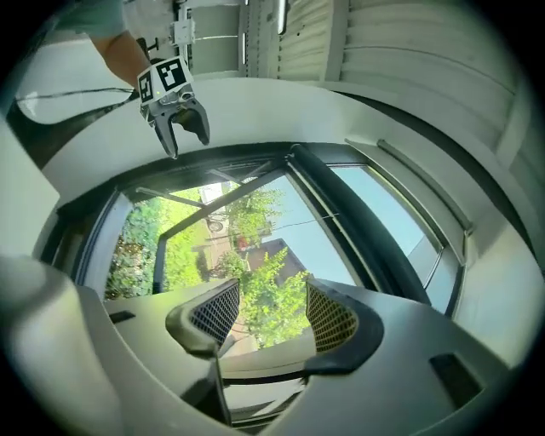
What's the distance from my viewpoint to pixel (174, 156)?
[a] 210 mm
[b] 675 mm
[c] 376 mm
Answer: a
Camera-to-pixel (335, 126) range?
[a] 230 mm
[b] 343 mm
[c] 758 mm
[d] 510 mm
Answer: d
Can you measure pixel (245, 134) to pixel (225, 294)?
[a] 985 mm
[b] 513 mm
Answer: b
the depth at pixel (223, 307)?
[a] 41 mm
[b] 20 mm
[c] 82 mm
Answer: c
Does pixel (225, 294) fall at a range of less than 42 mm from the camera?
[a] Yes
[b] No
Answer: b
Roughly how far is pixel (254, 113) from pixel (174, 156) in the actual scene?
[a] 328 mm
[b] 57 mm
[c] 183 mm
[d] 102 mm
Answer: a
